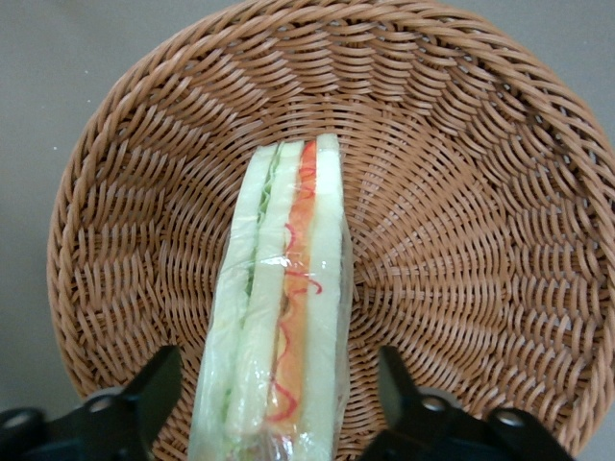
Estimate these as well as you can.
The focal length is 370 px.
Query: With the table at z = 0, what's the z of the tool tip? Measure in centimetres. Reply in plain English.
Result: The fingertips are 8.1 centimeters off the table.
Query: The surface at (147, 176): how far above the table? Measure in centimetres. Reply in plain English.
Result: The surface at (147, 176) is 2.8 centimeters above the table.
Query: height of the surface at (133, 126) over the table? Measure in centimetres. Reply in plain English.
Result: Measured up from the table, the surface at (133, 126) is at 4.7 centimeters.
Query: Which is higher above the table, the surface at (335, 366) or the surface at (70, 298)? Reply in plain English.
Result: The one that's higher is the surface at (335, 366).
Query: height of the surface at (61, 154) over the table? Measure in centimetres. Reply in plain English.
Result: The surface at (61, 154) is 0.0 centimeters above the table.
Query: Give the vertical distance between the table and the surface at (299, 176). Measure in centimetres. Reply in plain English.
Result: The surface at (299, 176) is 5.5 centimeters above the table.
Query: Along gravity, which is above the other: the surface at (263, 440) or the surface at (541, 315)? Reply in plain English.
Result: The one that's higher is the surface at (263, 440).
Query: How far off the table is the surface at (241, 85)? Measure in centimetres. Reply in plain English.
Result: Relative to the table, the height of the surface at (241, 85) is 3.1 centimeters.
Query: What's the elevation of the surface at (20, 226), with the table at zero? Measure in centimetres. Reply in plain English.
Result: Relative to the table, the height of the surface at (20, 226) is 0.0 centimeters.
